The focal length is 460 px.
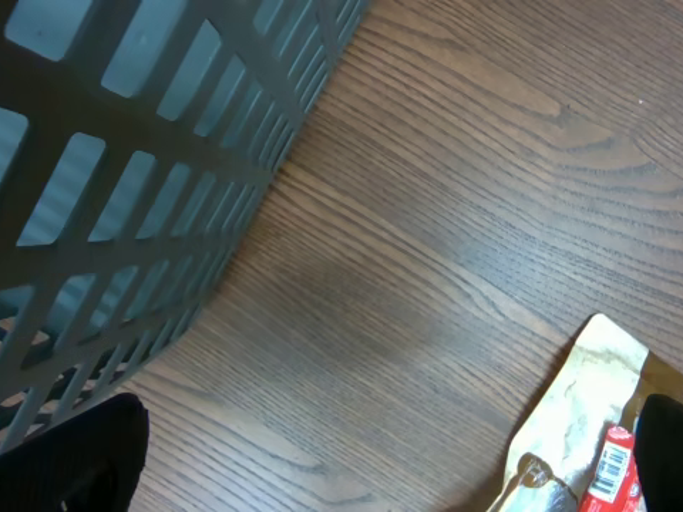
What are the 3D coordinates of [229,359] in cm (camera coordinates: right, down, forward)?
(-7.5, 7.0, 32.1)

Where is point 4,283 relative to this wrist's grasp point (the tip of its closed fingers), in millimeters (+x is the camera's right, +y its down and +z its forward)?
(-75, -28, 4)

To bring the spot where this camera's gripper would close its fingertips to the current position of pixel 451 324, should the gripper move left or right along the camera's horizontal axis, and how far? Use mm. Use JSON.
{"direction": "right", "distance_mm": 65}

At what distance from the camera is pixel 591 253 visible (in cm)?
28.6

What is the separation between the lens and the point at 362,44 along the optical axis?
30.2 cm

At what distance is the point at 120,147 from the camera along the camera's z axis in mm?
113

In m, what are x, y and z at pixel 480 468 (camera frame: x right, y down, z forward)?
(0.093, 0.143, 0.301)

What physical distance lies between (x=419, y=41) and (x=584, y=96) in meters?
0.112

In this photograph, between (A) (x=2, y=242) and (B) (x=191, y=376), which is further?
(B) (x=191, y=376)

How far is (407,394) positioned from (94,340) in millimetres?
203

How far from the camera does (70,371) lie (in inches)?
6.09

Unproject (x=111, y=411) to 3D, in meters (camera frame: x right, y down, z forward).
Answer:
(-0.042, 0.029, 0.089)

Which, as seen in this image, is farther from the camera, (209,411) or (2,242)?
(209,411)

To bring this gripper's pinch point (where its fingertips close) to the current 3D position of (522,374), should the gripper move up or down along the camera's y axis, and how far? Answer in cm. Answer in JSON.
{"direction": "down", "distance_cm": 4.4}

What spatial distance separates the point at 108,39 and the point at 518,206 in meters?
0.256

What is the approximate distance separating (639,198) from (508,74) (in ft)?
0.383

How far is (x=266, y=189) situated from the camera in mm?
312

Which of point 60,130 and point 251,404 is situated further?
point 251,404

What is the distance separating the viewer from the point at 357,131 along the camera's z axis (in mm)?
303

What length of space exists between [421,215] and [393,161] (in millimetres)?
40

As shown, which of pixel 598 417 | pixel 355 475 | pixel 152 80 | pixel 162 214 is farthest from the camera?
pixel 355 475

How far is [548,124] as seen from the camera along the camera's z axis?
28.8 cm

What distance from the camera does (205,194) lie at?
0.188 meters

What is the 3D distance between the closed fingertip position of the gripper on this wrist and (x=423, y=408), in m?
0.225

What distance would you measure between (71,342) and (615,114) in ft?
1.028

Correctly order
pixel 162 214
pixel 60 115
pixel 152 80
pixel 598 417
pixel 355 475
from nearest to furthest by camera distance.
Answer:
pixel 60 115 < pixel 152 80 < pixel 162 214 < pixel 598 417 < pixel 355 475

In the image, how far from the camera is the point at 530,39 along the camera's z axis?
0.288 m
